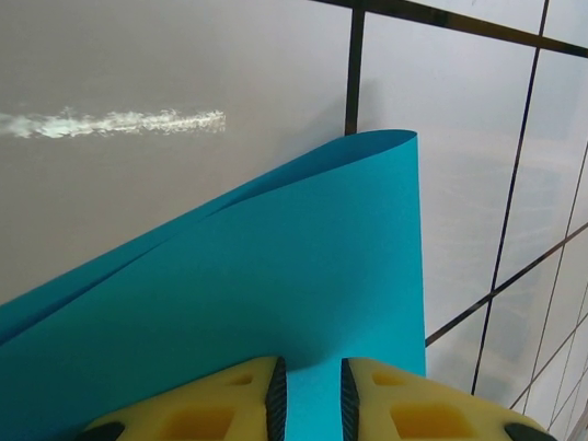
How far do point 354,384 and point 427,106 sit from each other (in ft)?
0.24

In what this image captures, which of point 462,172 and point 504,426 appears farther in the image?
point 462,172

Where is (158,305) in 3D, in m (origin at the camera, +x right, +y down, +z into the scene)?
(-0.021, 0.013, 0.068)

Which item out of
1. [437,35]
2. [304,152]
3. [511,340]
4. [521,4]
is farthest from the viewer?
[511,340]

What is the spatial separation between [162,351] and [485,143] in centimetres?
11.8

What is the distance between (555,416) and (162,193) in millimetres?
447

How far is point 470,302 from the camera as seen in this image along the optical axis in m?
0.17

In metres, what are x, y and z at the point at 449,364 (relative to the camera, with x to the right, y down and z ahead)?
(0.061, 0.057, 0.167)

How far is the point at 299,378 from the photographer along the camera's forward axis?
0.311 ft

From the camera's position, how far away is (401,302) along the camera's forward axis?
0.359 ft

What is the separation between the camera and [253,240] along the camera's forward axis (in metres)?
0.08

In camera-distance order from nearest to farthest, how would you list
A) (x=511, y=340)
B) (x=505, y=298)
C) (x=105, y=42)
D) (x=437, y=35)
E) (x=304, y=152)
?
(x=105, y=42) < (x=304, y=152) < (x=437, y=35) < (x=505, y=298) < (x=511, y=340)

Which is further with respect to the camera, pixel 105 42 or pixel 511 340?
pixel 511 340

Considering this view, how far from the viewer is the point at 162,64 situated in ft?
0.20

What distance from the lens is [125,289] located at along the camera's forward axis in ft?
0.21

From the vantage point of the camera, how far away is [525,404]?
0.922 feet

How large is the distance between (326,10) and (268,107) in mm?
22

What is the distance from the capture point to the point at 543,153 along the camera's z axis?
7.13 inches

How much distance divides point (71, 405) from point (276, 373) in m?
0.03

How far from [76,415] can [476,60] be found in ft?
0.41

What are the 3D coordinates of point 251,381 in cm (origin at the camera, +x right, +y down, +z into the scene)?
(-0.8, 2.9, 7.8)

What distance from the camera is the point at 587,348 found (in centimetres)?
41.4
